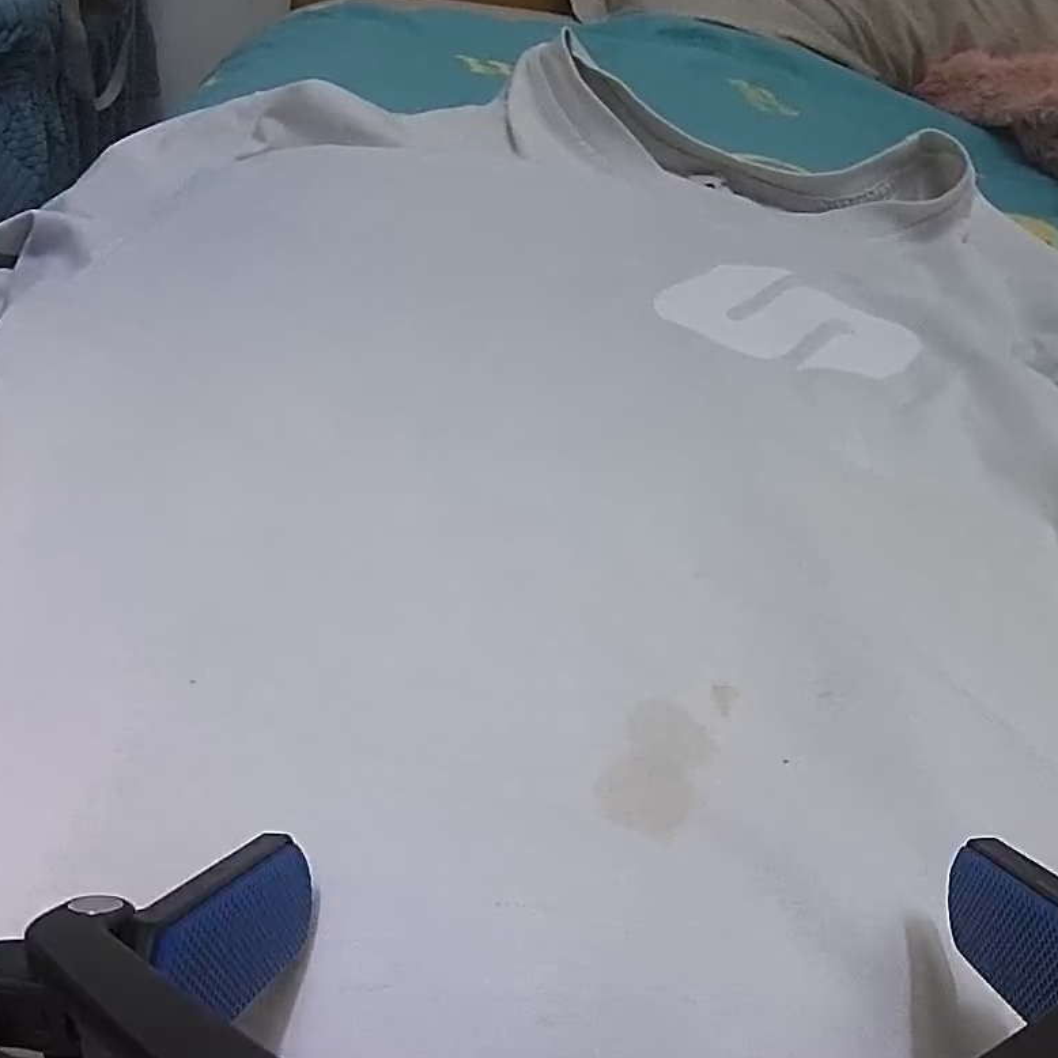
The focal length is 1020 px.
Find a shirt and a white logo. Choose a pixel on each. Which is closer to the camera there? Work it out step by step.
Shirt: at (488, 501), depth ≈ 23.4 cm
White logo: at (788, 324), depth ≈ 33.8 cm
Comparison: 23.4 < 33.8
Closer to the camera: shirt
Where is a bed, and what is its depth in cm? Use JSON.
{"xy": [380, 45], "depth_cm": 57.8}
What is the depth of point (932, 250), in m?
0.436
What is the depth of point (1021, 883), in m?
0.119
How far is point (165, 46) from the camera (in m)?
0.933
